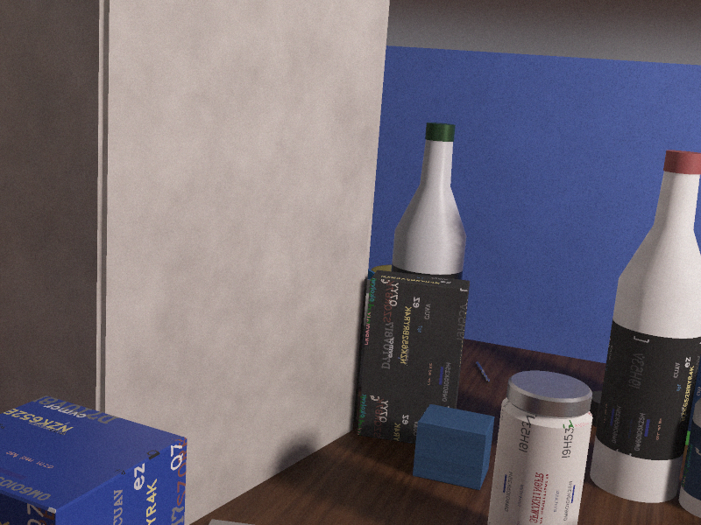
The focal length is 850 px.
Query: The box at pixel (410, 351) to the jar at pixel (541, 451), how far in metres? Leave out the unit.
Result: 0.231
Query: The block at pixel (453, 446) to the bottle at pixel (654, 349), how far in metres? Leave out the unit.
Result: 0.188
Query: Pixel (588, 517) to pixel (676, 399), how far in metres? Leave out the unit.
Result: 0.124
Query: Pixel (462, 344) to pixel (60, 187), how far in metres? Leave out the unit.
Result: 0.411
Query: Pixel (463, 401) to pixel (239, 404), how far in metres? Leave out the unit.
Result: 0.343
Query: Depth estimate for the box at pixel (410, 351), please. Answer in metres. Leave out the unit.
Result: 0.799
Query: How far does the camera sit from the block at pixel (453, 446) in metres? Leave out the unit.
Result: 0.733
